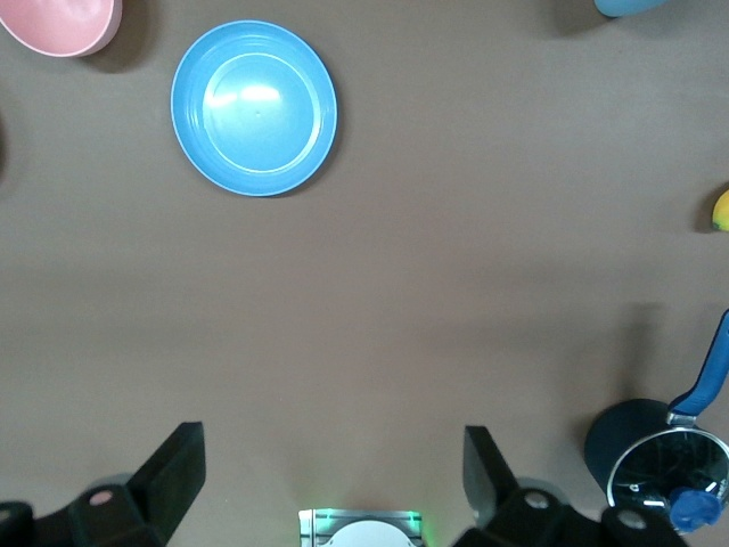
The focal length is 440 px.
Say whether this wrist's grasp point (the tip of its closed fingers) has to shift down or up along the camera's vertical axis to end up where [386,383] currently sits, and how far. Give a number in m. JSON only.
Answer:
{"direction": "down", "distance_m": 0.098}

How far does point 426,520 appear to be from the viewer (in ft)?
2.317

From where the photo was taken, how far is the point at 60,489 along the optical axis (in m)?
0.696

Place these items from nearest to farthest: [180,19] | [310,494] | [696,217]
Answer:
1. [180,19]
2. [696,217]
3. [310,494]

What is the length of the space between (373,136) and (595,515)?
0.676 m

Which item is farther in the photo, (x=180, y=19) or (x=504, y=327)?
(x=504, y=327)

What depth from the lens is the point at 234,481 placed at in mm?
689

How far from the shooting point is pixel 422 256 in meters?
0.594

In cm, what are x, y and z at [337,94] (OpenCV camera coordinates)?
(-3.7, -22.4, 54.2)

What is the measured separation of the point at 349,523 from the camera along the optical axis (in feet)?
2.285

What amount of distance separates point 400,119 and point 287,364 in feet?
1.211

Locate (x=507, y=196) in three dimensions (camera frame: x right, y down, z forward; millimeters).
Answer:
(182, -102, 572)

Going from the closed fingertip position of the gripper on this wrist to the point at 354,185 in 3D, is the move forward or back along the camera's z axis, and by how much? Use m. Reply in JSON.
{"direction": "forward", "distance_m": 0.406}

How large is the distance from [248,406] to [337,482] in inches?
7.36

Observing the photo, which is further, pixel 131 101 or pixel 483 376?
pixel 483 376

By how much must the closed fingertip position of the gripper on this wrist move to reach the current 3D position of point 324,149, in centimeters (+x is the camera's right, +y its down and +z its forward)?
(-4.2, -21.4, 37.8)

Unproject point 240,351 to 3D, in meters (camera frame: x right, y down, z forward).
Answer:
(-0.181, 0.109, 0.631)

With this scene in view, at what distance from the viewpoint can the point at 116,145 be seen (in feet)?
1.836

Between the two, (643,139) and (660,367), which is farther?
(660,367)

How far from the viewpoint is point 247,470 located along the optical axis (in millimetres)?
684

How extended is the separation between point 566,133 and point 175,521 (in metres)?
0.580

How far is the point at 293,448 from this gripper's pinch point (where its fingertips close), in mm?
558

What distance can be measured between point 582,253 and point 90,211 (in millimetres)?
661

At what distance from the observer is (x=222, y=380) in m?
0.644

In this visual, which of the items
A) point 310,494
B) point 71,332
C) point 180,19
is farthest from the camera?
point 310,494

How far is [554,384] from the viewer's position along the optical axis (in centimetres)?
64.2

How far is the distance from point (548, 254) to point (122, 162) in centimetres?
57.3
